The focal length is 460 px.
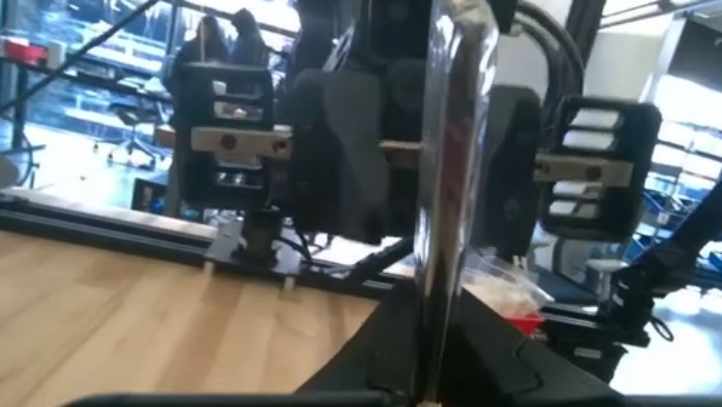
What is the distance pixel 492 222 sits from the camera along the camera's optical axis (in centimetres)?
17.2

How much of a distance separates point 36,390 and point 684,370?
3.595 metres

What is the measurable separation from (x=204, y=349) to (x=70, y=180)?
11.705ft

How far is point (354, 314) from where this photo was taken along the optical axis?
1.959 ft

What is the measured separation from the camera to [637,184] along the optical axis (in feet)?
0.566

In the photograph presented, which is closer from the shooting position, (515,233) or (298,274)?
(515,233)

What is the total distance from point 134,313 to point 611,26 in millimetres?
4330

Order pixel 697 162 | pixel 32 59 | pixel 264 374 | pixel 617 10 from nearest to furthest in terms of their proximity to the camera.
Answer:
pixel 264 374, pixel 617 10, pixel 32 59, pixel 697 162

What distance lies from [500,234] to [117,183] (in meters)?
4.030

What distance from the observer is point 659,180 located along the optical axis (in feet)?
13.936

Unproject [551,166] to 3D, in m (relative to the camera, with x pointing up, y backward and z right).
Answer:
(0.014, -0.172, 0.072)

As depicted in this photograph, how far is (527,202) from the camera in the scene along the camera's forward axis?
6.76 inches

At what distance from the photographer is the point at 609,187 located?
18.1 centimetres

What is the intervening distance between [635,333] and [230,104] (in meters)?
0.760

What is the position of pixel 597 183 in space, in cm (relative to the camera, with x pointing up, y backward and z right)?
(0.8, -17.6, 9.3)

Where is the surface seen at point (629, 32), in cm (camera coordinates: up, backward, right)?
(145.0, -380.7, 227.8)

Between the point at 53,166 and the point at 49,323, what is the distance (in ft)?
12.241

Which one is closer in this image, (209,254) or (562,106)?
(562,106)

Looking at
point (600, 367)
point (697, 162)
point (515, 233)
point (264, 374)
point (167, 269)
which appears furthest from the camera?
point (697, 162)

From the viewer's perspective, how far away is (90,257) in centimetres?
58.9

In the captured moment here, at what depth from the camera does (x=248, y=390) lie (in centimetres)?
39.8

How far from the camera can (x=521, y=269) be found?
2.108 feet

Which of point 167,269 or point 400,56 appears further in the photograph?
point 167,269
